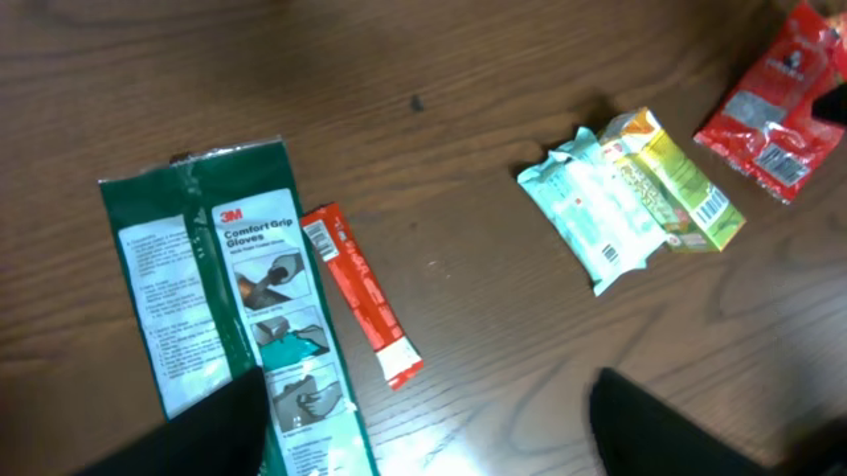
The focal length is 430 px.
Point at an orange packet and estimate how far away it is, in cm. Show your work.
Location: (324, 225)
Opposite edges: (316, 209), (408, 379)
Span in the image = √((408 - 316)² + (379 - 209)²) = 193 px
Physical span ≈ 15.6 cm
Distance from the camera = focal length × physical span / span in the image = 430 × 15.6 / 193 = 34.8 cm
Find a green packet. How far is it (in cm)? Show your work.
Location: (204, 216)
Opposite edges: (149, 353), (324, 303)
Span in the image = √((324 - 149)² + (353 - 303)²) = 182 px
Physical span ≈ 13.2 cm
Distance from the camera = focal length × physical span / span in the image = 430 × 13.2 / 182 = 31.2 cm
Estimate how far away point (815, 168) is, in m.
0.443
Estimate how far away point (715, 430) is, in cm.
40.3
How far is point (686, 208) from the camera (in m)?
0.349
